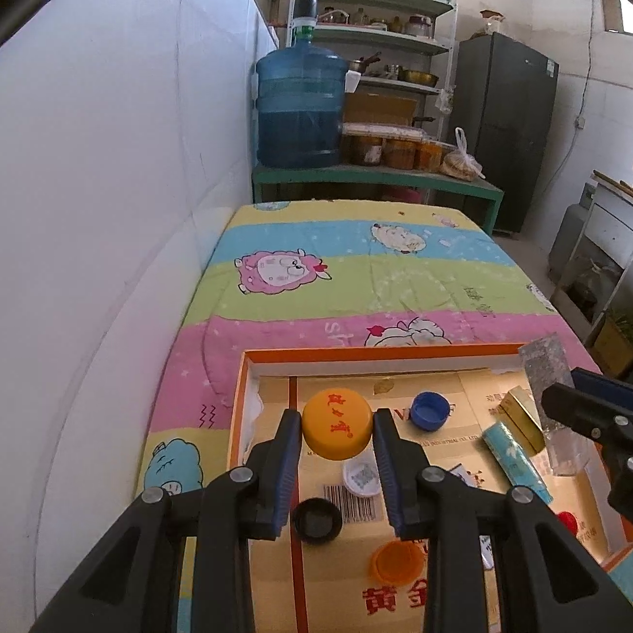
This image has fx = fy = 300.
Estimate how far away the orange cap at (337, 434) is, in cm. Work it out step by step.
Actual size ≈ 3.0 cm
Edge pixels: (337, 388), (337, 460)
Size in the image = 460 - 388 = 72 px
Distance = focal length * actual size / size in the image = 300 * 3.0 / 72 = 12.5 cm
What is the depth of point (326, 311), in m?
0.313
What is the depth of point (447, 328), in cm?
30.3
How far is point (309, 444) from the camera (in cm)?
11.5
